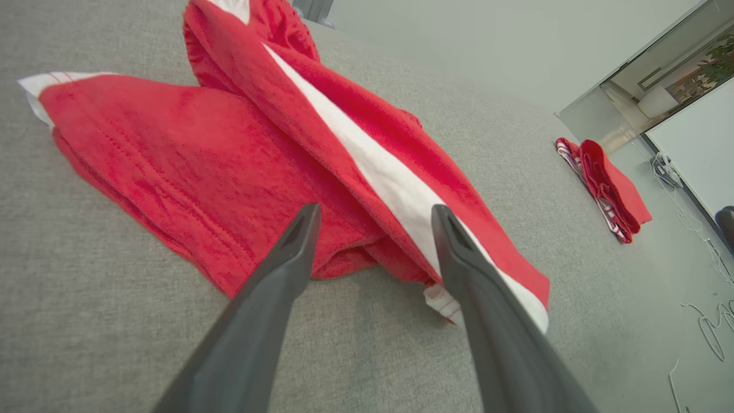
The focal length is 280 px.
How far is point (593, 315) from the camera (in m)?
0.27
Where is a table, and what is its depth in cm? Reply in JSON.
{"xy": [86, 286], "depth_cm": 10.5}
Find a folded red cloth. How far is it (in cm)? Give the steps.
Position in the image: (607, 183)
Endpoints: (579, 144), (638, 232)
Apparent span = √((638 − 579)² + (232 − 144)²) = 106 px
Actual span ≈ 14.5 cm
Depth = focal length × actual span / apparent span = 280 × 14.5 / 106 = 38.3 cm
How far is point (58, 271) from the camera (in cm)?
10.3
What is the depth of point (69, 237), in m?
0.11
